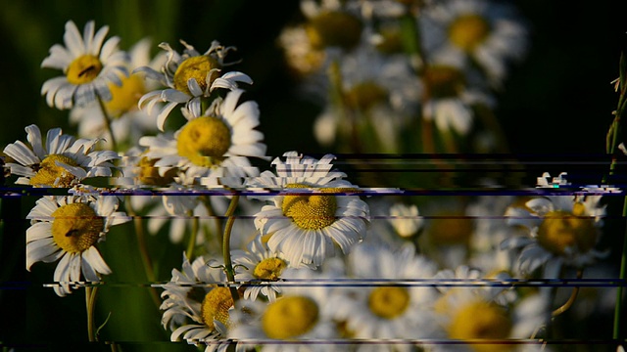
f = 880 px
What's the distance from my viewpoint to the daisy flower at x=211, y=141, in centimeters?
24.3
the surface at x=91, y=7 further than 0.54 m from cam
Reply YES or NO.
NO
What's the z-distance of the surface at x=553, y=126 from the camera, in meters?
0.242
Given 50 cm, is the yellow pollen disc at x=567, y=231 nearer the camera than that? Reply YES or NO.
YES
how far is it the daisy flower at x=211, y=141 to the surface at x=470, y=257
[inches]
3.1
